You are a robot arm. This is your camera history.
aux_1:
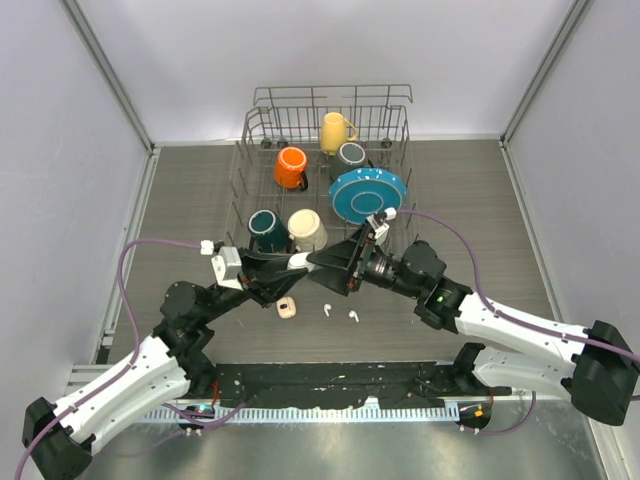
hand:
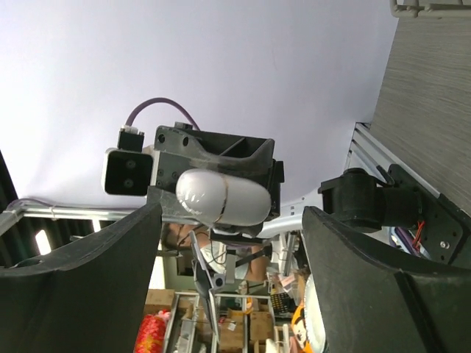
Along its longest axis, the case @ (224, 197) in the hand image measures 5 cm.
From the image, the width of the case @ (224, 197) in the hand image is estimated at 3 cm.
